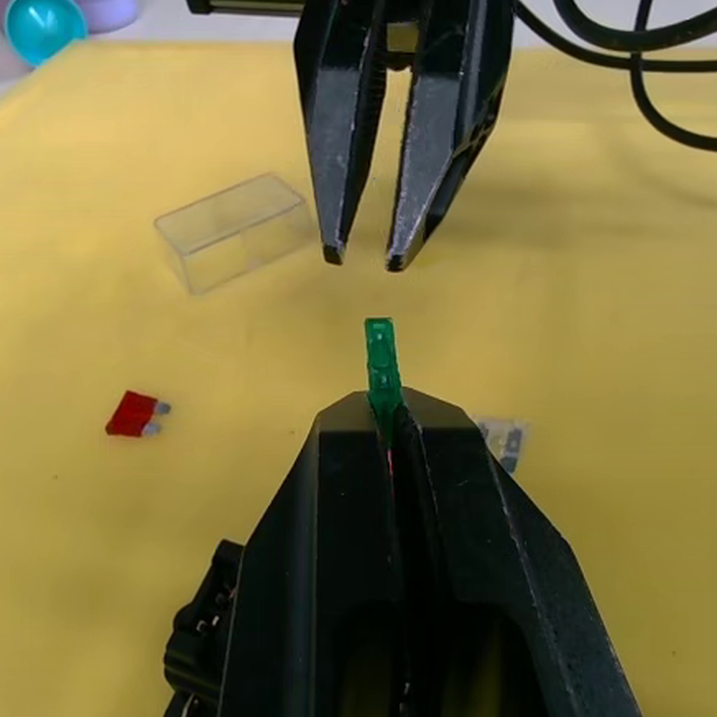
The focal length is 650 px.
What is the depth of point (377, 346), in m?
0.092
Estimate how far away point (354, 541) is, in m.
0.063
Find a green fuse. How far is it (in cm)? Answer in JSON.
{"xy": [382, 362], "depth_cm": 9.1}
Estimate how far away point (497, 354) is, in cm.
23.5
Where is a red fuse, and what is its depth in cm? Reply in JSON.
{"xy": [134, 416], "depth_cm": 23.5}
